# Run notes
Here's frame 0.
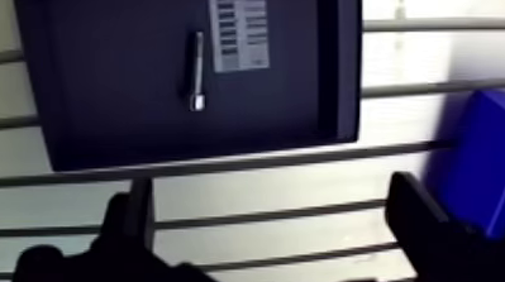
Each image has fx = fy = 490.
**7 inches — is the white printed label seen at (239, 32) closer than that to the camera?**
No

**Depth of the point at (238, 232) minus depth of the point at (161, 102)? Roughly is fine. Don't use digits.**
Three inches

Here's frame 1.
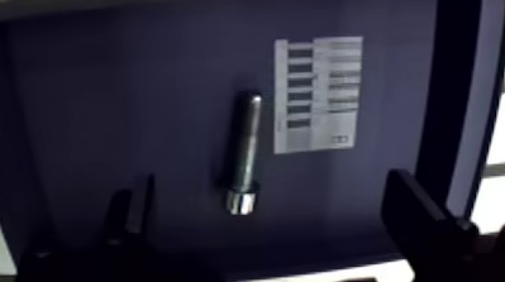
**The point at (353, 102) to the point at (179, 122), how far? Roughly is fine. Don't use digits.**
Three inches

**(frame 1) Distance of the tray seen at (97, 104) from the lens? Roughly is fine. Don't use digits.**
Seven inches

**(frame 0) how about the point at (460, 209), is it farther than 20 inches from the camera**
No

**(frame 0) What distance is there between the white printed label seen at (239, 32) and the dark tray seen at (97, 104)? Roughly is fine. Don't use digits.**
Four inches

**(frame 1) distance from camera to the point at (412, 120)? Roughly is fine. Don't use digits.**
Eight inches

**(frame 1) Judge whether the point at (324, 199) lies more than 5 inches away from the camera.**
Yes

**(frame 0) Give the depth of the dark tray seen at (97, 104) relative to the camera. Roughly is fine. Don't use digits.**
Twelve inches

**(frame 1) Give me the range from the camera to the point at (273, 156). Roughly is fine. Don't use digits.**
Eight inches

